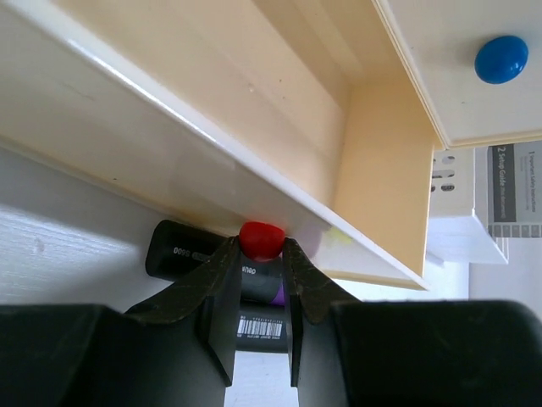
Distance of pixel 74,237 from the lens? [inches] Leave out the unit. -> 4.6
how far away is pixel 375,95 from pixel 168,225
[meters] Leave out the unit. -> 0.202
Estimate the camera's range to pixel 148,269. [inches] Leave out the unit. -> 5.3
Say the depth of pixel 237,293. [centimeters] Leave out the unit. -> 14.0
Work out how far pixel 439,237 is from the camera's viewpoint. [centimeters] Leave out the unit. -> 36.1
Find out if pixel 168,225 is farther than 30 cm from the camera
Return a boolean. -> false
